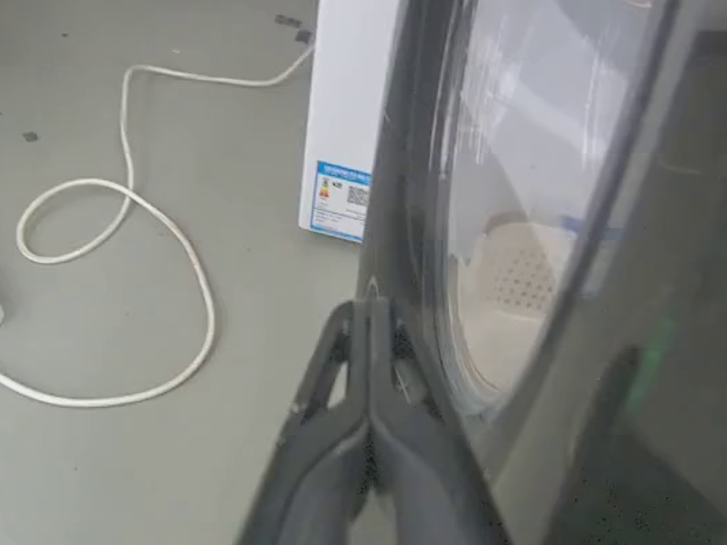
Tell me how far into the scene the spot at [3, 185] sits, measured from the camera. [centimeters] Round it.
The spot at [3, 185] is at a depth of 80 centimeters.

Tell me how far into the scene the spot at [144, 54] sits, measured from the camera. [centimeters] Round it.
The spot at [144, 54] is at a depth of 98 centimeters.

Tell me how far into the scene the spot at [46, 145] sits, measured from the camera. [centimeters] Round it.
The spot at [46, 145] is at a depth of 85 centimeters.

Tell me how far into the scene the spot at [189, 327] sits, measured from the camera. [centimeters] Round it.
The spot at [189, 327] is at a depth of 71 centimeters.

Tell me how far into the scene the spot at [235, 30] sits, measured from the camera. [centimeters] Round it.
The spot at [235, 30] is at a depth of 103 centimeters.

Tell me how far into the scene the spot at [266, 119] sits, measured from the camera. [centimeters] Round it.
The spot at [266, 119] is at a depth of 92 centimeters.

